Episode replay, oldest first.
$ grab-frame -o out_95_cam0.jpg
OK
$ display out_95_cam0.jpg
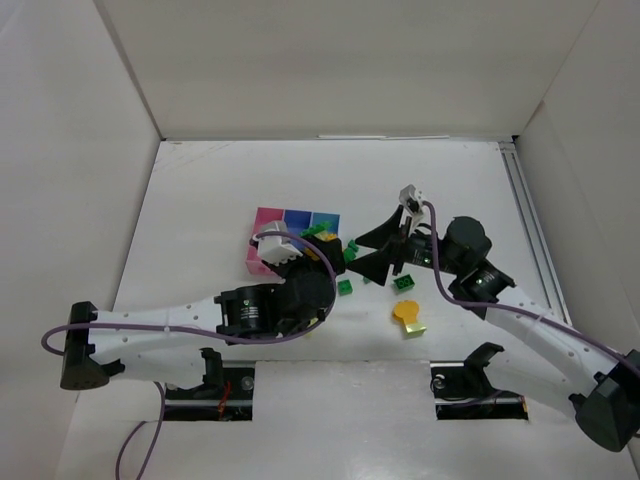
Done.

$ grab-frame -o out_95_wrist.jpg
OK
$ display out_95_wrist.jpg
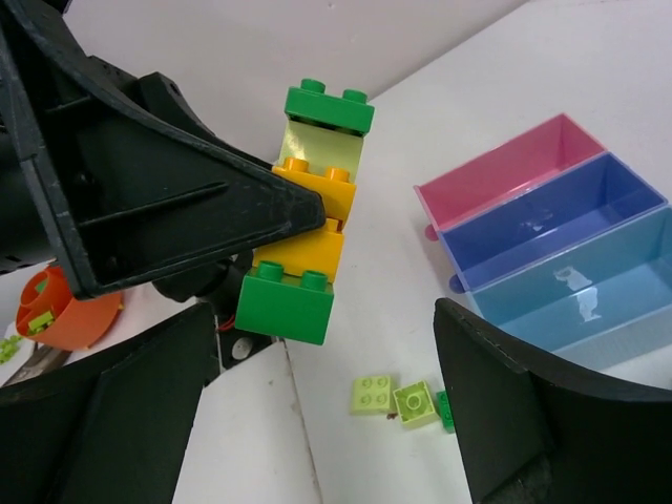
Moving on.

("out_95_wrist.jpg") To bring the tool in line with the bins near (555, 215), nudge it right.
